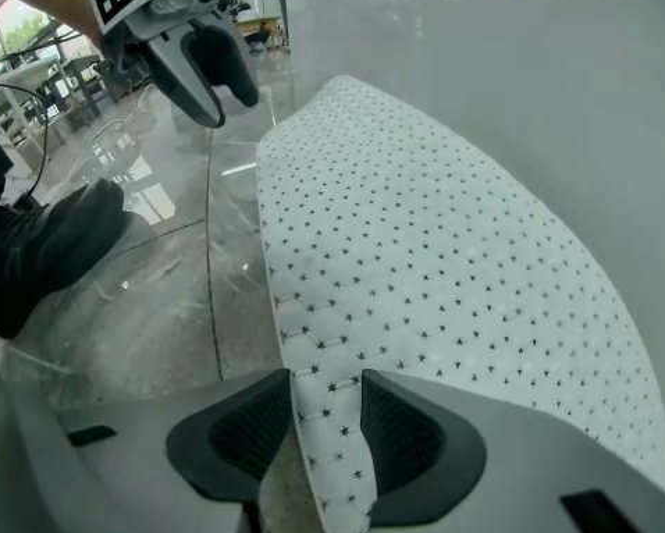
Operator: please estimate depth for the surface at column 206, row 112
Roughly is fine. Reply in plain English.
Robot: The distance between the lens and the surface at column 206, row 112 is 14 centimetres.
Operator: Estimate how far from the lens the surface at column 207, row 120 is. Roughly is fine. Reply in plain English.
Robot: Along the camera's viewing axis, the surface at column 207, row 120 is 15 centimetres out.
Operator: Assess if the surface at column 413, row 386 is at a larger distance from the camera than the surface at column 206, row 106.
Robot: no
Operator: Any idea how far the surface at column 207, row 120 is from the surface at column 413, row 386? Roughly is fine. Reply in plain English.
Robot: Measured point to point, the surface at column 207, row 120 and the surface at column 413, row 386 are 24 centimetres apart.
